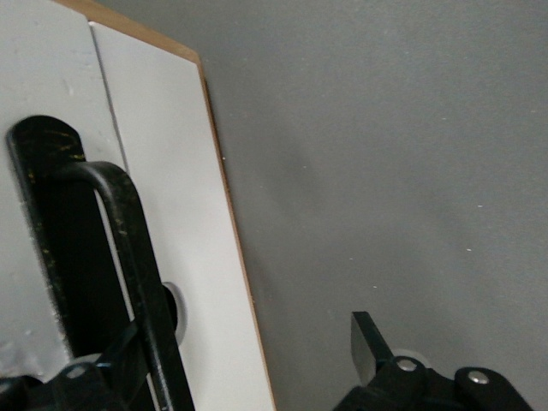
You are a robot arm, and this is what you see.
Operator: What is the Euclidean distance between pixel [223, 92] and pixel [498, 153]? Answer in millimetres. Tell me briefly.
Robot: Somewhere around 207 mm.
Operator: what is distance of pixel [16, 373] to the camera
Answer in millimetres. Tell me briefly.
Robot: Depth: 116 mm.
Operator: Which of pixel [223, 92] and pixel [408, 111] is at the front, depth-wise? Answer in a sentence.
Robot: Pixel [408, 111] is the nearer one.
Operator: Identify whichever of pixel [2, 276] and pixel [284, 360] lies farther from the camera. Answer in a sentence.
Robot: Pixel [284, 360] is further.
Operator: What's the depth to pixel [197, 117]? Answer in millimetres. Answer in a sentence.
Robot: That's 248 mm.
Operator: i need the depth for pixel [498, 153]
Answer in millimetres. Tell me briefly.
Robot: 219 mm, roughly.
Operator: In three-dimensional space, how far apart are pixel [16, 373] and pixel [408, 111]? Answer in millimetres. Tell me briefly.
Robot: Just about 251 mm.
